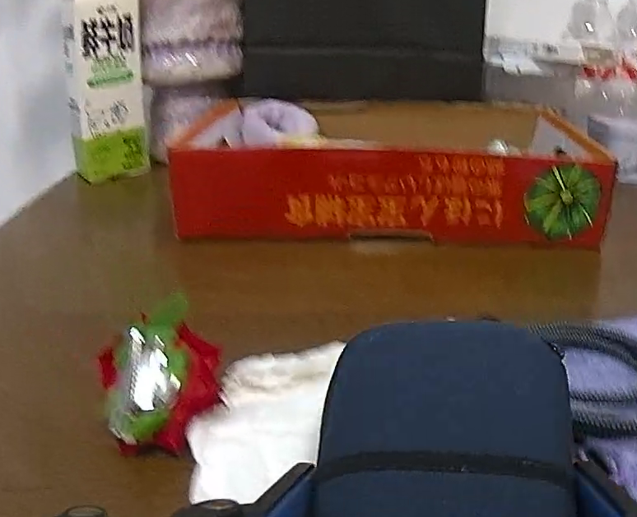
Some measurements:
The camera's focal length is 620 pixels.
Is pixel (221,165) further away from the camera than the white cloth @ (260,409)?
yes
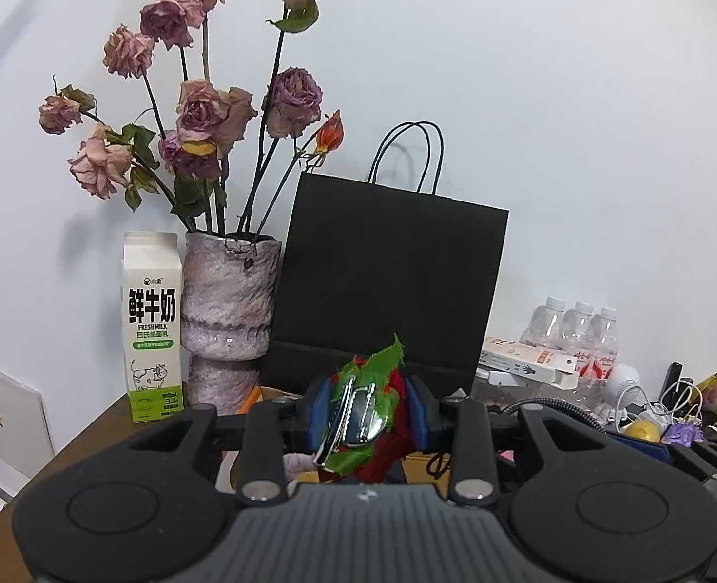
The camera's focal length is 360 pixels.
Is the milk carton @ (152,331) further away from the camera than pixel (563,135)?
no
